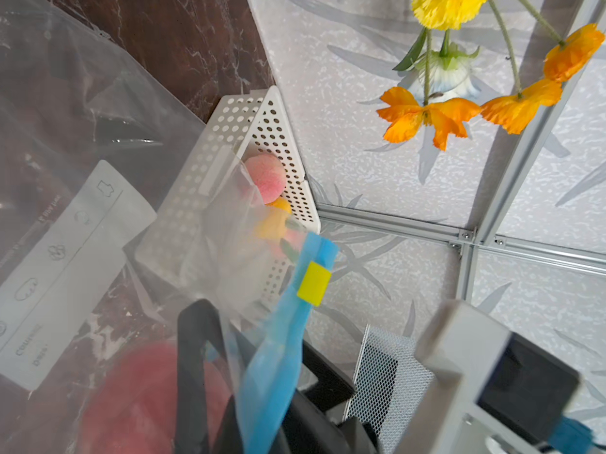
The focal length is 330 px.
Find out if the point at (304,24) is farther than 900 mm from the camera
no
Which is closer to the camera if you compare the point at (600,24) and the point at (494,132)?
the point at (600,24)
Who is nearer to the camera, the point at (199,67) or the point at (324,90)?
the point at (199,67)
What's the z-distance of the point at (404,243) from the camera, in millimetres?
approximately 893 mm
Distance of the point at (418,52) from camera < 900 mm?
yes
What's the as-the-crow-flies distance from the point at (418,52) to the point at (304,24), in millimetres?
approximately 202 mm
